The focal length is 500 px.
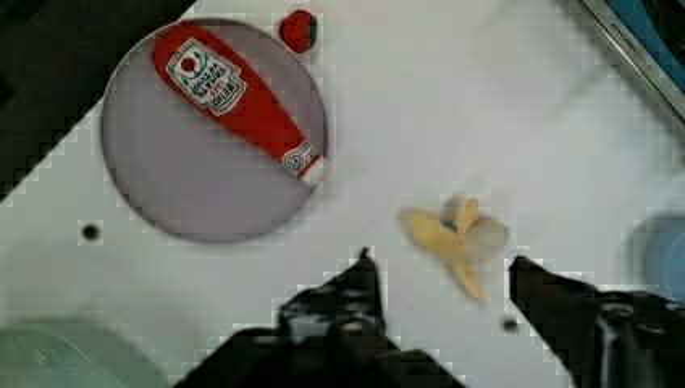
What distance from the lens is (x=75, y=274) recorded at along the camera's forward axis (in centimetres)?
58.8

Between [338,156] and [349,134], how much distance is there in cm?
2.9

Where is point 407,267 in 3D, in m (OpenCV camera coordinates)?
(0.066, 0.091, 0.586)

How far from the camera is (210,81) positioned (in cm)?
52.5

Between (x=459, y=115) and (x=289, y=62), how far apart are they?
0.681 feet

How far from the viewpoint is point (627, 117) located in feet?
1.945

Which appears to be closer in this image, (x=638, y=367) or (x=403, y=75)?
(x=638, y=367)

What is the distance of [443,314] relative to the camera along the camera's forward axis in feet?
1.913

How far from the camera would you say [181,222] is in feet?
1.921

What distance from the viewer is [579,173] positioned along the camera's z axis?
0.591 meters

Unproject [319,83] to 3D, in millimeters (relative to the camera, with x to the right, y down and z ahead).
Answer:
(-39, -127, 594)

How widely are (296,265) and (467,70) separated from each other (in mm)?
308

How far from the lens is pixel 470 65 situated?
0.594 meters

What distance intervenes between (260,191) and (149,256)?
151 millimetres

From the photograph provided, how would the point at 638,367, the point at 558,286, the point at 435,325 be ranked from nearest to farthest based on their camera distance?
the point at 638,367
the point at 558,286
the point at 435,325

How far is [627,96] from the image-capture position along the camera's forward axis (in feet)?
1.947

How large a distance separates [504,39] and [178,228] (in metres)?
0.444

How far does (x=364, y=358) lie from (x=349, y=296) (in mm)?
37

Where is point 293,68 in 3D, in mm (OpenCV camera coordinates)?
(-67, -139, 574)

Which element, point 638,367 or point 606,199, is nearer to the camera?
point 638,367

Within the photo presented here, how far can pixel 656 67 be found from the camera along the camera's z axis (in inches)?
21.72

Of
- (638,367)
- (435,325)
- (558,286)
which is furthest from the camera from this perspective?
(435,325)
